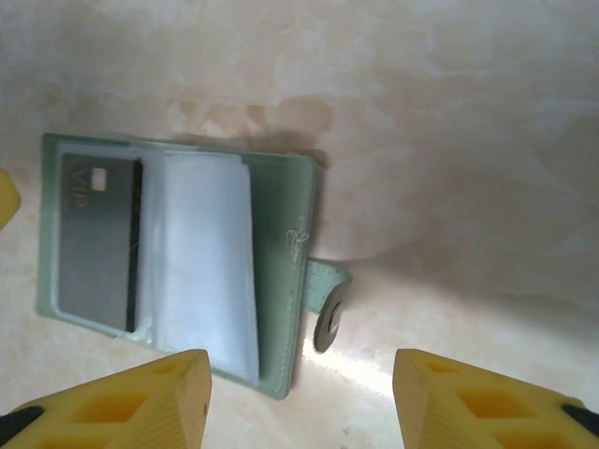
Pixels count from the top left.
Along where the gripper points, the separation between its tips and the sage-green card holder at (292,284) is 0.06 m.
For the tool tip to get to the black credit card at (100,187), move it 0.10 m to the left, 0.01 m up and 0.11 m forward.
